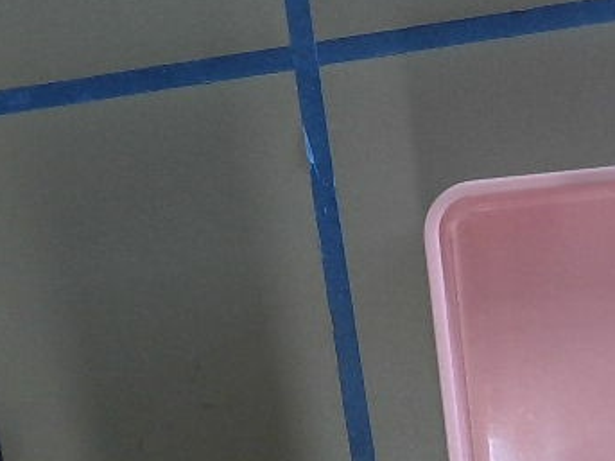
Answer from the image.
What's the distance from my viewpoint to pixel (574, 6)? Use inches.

12.9 inches.

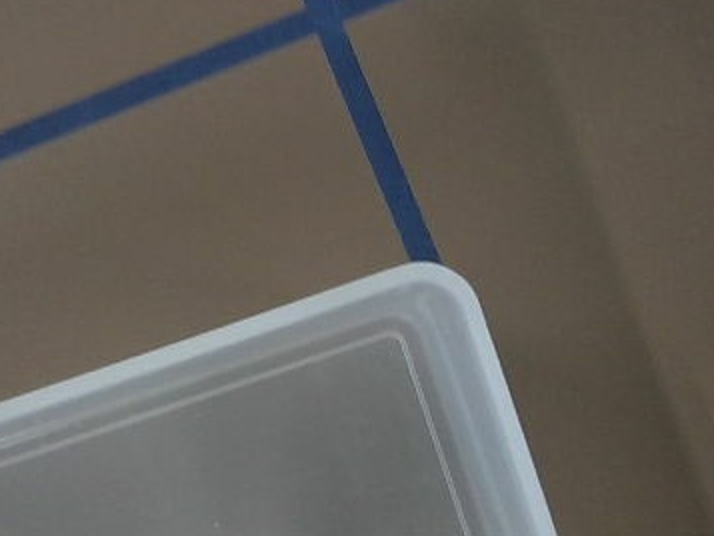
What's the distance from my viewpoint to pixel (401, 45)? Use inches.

13.0 inches.

